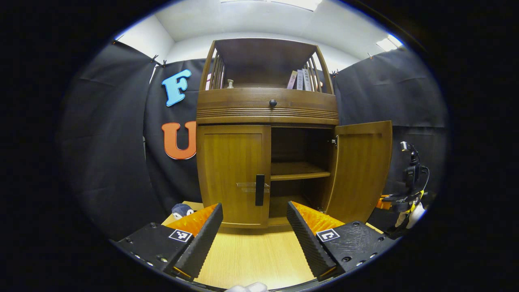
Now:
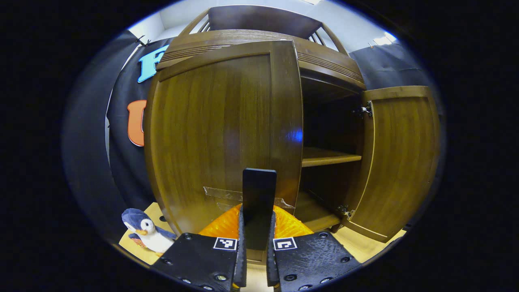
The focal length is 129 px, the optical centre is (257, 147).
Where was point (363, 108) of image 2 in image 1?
[332, 140]
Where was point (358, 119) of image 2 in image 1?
[330, 147]
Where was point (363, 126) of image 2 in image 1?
[332, 153]
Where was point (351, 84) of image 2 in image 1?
[324, 124]
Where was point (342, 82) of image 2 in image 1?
[316, 124]
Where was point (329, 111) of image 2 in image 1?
[315, 137]
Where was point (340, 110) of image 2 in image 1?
[321, 138]
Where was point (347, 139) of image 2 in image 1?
[324, 159]
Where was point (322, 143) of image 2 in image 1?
[311, 160]
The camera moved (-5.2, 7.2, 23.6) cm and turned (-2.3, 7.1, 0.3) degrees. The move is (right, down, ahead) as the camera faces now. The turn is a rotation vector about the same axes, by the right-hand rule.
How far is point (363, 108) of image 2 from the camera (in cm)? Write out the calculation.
Match in image 1: (332, 140)
Lens distortion: too large to triangulate
Depth by eye ≈ 26.1 cm
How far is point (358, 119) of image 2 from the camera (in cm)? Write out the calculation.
Match in image 1: (330, 147)
Lens distortion: too large to triangulate
Depth by eye ≈ 29.2 cm
